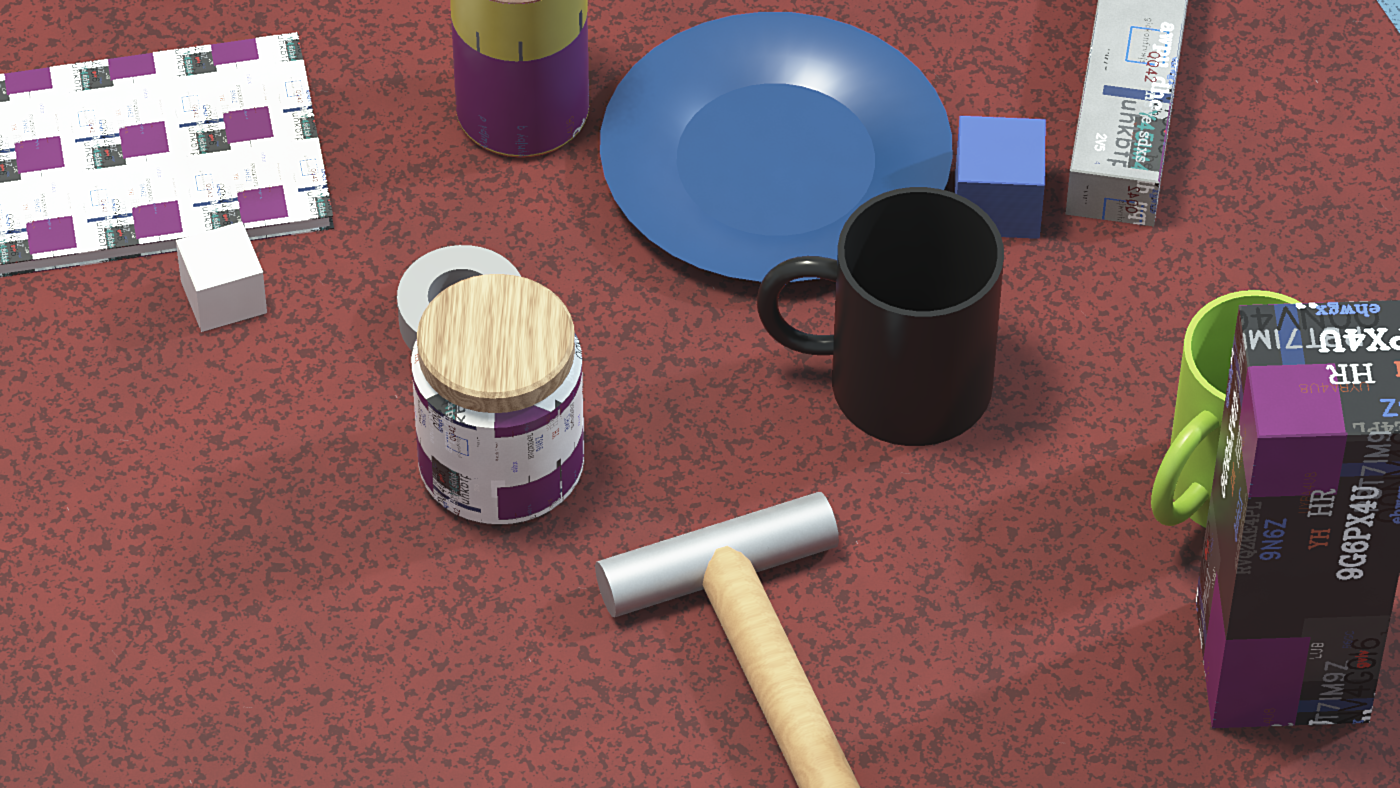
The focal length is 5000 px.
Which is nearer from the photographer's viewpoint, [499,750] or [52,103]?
[499,750]

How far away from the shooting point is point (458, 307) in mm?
2276

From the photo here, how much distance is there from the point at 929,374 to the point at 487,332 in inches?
8.19

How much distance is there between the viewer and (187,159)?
96.29 inches

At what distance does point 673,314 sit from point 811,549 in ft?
0.53

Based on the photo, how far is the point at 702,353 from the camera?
2.39 meters

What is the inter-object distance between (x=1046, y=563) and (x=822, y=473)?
115 millimetres

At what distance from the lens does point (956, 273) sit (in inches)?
92.90

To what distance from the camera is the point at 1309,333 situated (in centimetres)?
211.7

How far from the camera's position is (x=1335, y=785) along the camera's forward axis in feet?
7.36

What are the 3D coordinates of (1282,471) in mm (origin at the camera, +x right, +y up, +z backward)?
(245, -33, -2104)

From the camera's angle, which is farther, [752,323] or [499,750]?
[752,323]

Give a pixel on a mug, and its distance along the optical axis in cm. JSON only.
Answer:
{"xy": [876, 328], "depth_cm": 229.3}

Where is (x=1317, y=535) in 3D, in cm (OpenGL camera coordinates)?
(26.5, -6.1, -214.3)

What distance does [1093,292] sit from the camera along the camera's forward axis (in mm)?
2412

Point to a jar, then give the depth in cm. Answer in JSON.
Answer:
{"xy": [498, 399], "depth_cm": 224.8}

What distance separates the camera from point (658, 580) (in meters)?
2.28

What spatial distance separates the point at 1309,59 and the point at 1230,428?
39.1 centimetres

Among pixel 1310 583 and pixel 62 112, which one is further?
pixel 62 112
